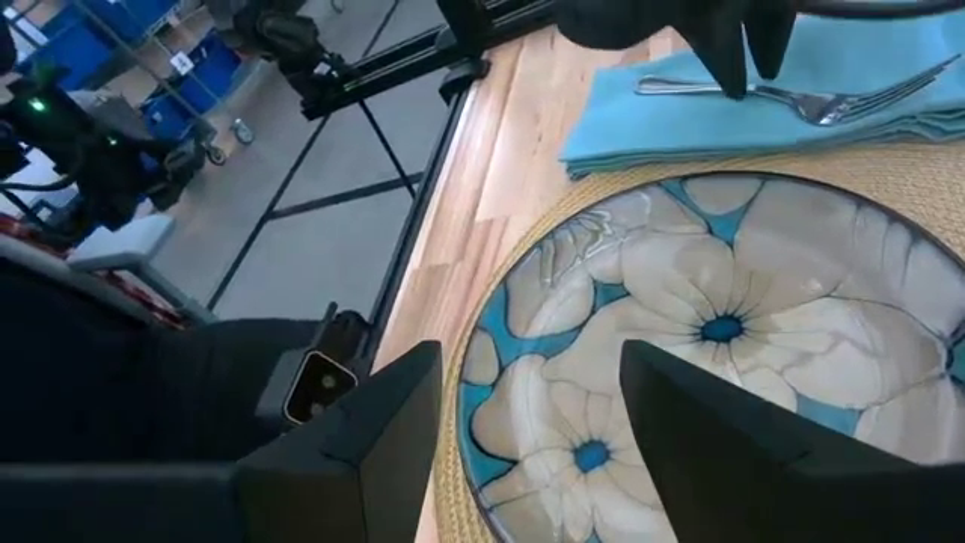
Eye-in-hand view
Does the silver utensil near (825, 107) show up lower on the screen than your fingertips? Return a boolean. False.
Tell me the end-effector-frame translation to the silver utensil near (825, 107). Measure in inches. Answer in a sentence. Shift 6.8 in to the right, 1.9 in up and 7.2 in forward.
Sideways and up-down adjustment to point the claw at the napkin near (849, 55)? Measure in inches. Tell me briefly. About 7.7 in to the right and 3.0 in up.
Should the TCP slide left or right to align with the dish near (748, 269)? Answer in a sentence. It's right for the dish near (748, 269).
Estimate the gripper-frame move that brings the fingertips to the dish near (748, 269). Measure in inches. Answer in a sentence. In the gripper's own frame, the offset from the fingertips to the dish near (748, 269) is 4.5 in to the right, 0.9 in down and 4.8 in forward.
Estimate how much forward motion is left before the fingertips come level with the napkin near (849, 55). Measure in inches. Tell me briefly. 8.1 in from the fingertips.
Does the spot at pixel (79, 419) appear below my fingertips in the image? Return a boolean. True.
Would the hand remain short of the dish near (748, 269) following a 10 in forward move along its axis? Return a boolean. false
